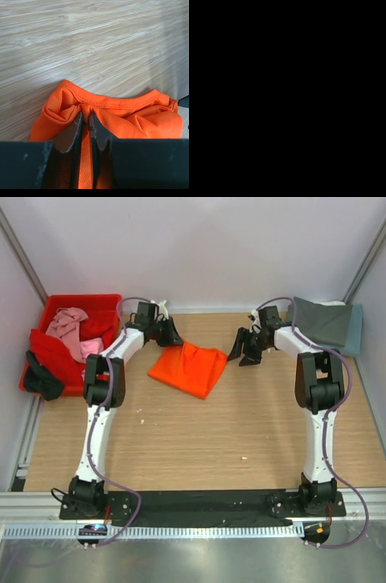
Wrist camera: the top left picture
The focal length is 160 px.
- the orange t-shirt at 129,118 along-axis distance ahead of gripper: 0.4 inches
